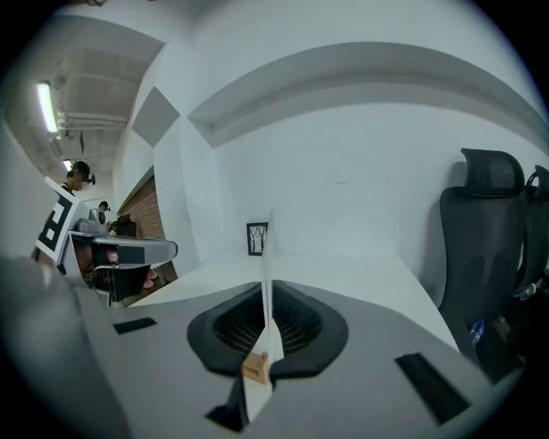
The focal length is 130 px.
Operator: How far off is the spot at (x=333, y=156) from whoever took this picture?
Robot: around 16.4 in
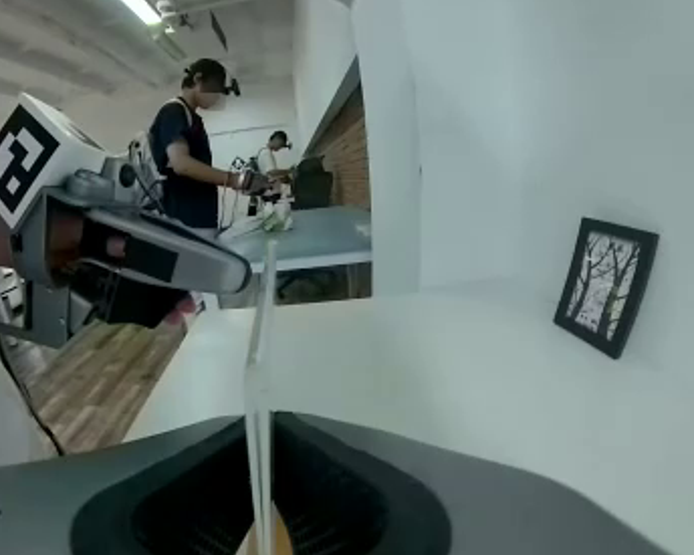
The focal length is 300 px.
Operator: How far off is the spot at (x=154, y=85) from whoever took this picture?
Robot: around 122.4 in
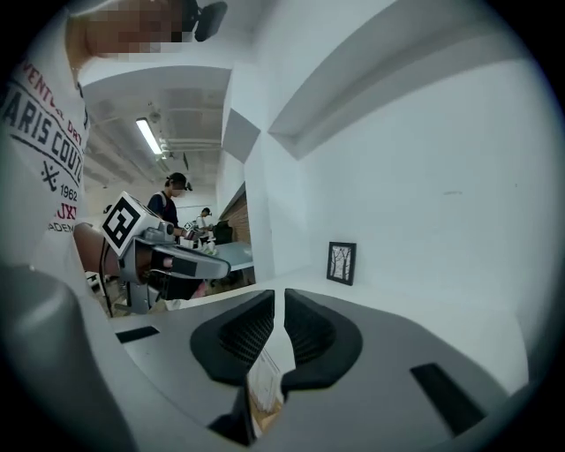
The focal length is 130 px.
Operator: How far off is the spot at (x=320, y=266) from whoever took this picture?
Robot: around 23.5 in
